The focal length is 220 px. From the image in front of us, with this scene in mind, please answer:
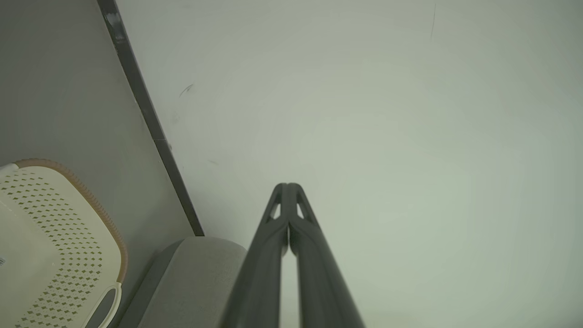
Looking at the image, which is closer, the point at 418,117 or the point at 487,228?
the point at 418,117

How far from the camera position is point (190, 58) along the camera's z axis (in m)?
0.626

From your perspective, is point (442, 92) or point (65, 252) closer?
point (65, 252)

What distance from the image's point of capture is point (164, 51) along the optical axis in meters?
0.612

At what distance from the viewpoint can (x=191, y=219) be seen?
0.908 metres

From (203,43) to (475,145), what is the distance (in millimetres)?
831

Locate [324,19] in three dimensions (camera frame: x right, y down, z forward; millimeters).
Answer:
(77, -382, 523)

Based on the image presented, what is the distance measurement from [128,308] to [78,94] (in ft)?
1.940

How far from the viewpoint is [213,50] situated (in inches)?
24.39

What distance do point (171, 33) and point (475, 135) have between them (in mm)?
899

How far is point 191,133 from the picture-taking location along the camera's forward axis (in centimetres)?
73.2

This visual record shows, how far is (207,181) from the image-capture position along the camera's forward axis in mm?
822

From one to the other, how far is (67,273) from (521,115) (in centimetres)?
105.9

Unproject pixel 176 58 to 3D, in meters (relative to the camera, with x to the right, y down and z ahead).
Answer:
(-0.340, -0.342, 0.624)

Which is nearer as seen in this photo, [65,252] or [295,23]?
[65,252]

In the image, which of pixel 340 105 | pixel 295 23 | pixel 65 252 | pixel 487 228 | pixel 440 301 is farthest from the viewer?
pixel 440 301

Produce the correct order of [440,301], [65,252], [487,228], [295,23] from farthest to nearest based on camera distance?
[440,301] > [487,228] > [295,23] > [65,252]

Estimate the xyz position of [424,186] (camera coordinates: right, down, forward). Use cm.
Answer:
(42.5, 3.4, 70.0)

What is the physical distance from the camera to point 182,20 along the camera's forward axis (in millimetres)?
579

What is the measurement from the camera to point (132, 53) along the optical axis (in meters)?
0.606

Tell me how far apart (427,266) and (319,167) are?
644mm

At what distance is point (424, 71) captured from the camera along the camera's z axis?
56.8 cm

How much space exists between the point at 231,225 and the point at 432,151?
2.578 ft
